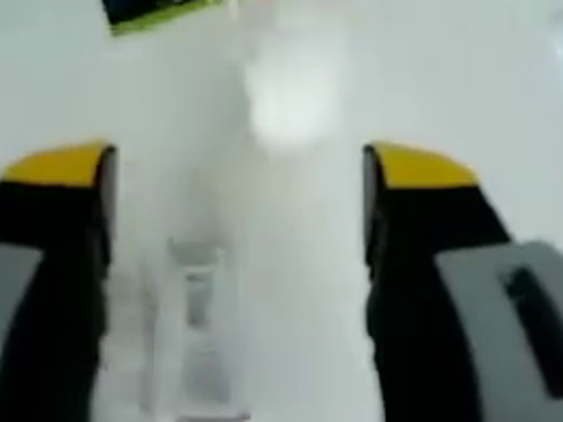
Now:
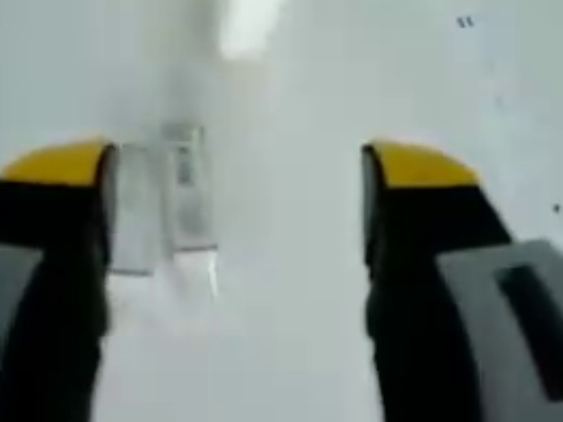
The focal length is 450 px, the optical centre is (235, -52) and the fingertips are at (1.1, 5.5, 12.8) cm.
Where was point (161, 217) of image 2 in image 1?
[161, 364]
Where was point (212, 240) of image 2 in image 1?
[230, 410]
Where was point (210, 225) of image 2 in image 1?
[229, 387]
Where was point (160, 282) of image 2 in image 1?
out of view
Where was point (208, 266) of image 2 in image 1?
out of view
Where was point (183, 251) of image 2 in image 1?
out of view
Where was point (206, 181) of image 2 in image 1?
[228, 322]
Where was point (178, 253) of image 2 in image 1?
out of view
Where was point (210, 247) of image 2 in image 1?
[227, 420]
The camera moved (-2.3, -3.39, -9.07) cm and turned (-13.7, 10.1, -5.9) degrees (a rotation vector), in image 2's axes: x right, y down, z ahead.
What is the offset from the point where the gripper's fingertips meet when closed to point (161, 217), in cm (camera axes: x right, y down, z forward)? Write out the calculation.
Same point in image 1: (161, 364)
Lens distortion: too large to triangulate
Depth by eye: about 24.3 cm
Right of the camera: about -4.6 cm
Down from the camera: about 16.9 cm
From the fingertips = (right, down, depth) - fingertips = (-4.6, 16.9, 24.3) - (1.1, 5.5, 12.8) = (-5.7, 11.4, 11.5) cm
Between the fingers? no
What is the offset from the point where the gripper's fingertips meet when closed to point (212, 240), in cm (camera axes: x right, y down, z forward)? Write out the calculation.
Same point in image 1: (230, 410)
Lens distortion: noticeable, but triangulation still works here
With the camera's turn undone = (230, 410) rotated by (13.7, -10.1, 5.9) degrees = (122, 231)
Disparity in x = 122 - 212 = -90 px
Pixels from centre = 122 - 235 = -113 px
Depth = (focal length * move right - pixels from centre * move ahead) / disparity = (450 * (-2.3) - (-113) * (-9.07)) / (-90) = (-1035 - 1024.91) / (-90) = -2059.91 / (-90) = 22.9 cm
Right of the camera: about -1.4 cm
Down from the camera: about 17.6 cm
From the fingertips = (right, down, depth) - fingertips = (-1.4, 17.6, 22.9) - (1.1, 5.5, 12.8) = (-2.5, 12.1, 10.1) cm
Between the fingers? no
